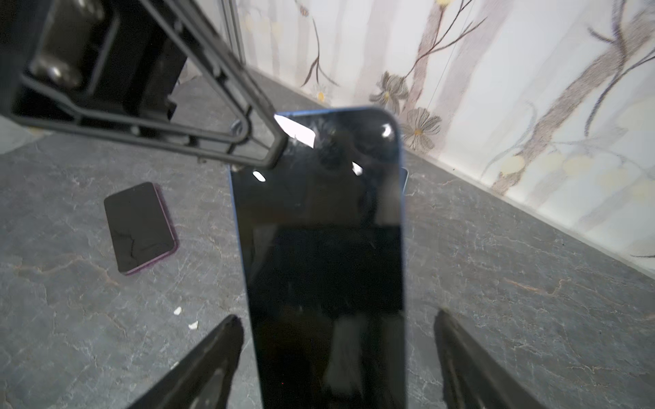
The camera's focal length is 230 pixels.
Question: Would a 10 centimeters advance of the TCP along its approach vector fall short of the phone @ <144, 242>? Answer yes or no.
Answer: yes

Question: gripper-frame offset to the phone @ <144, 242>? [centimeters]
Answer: 28.1 to the left, 12.3 down, 21.8 forward

